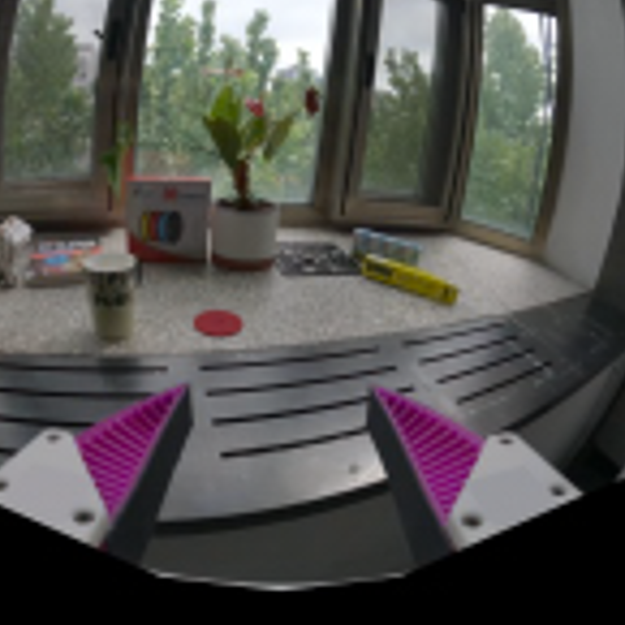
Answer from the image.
Prompt: Could you estimate how far the small box at [174, 213] is from the camera?
Response: 84.0 centimetres

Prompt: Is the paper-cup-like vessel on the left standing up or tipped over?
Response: It is standing upright.

Prompt: In terms of depth, which comes first from the camera: pixel [497, 200] or the flat red round disc at [217, 321]?
Response: The flat red round disc at [217, 321]

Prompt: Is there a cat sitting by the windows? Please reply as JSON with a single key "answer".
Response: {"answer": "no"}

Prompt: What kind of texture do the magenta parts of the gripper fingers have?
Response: Ribbed, with parallel ridges

